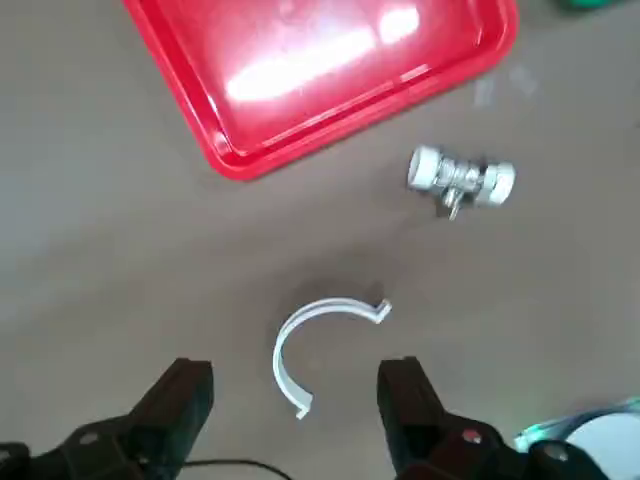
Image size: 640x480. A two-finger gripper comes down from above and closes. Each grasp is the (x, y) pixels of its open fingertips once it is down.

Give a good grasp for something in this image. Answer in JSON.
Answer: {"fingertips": [[441, 219], [463, 148]]}

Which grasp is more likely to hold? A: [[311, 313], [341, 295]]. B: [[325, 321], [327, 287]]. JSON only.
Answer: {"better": "B", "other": "finger_hits_object"}

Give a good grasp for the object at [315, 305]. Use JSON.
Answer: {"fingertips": [[276, 320], [296, 332]]}

